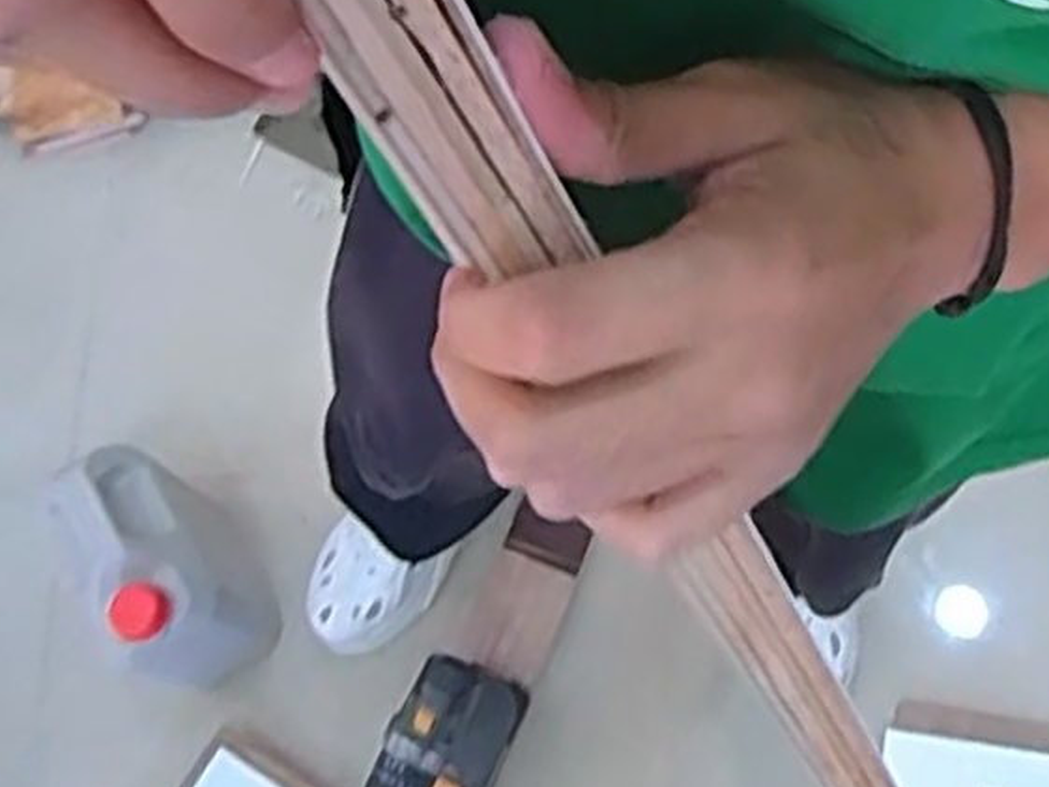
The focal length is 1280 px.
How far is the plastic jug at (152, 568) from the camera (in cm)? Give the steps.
Opposite edges: (101, 447), (221, 687)
Actual size ~ 24.0 cm
Size in pixels = sqrt((221 - 101)**2 + (687 - 447)**2) = 268 px
Distance from the camera = focal length * actual size / size in pixels = 1280 * 24.0 / 268 = 114.6 cm
